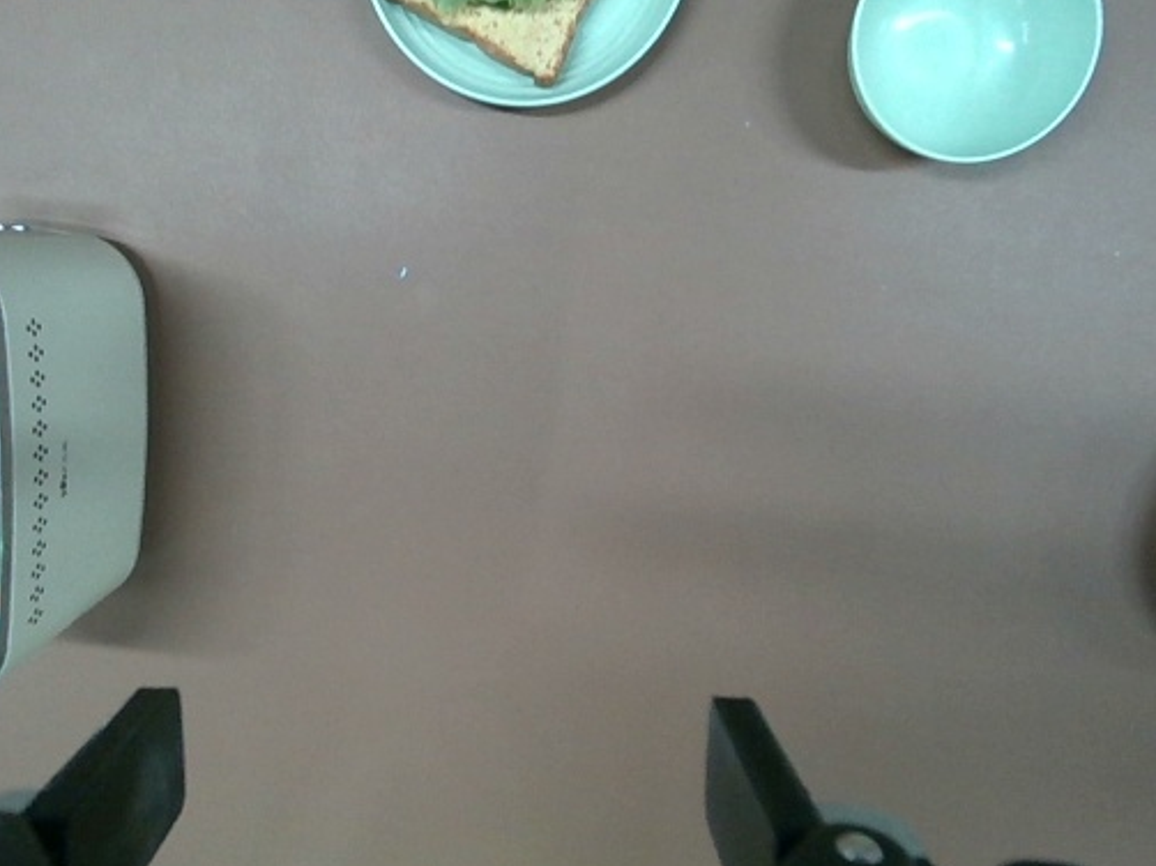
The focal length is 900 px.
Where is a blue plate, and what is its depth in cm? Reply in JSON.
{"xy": [636, 5], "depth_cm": 53.8}
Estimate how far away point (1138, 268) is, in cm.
55.4
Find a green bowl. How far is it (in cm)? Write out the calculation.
Location: (979, 19)
Opposite edges: (850, 34), (1101, 34)
Size in pixels = 1101 - 850 = 251 px
True size ~ 13.4 cm
Depth = focal length * true size / size in pixels = 900 * 13.4 / 251 = 48.0 cm
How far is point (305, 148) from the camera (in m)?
0.571
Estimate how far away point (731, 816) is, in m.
0.135
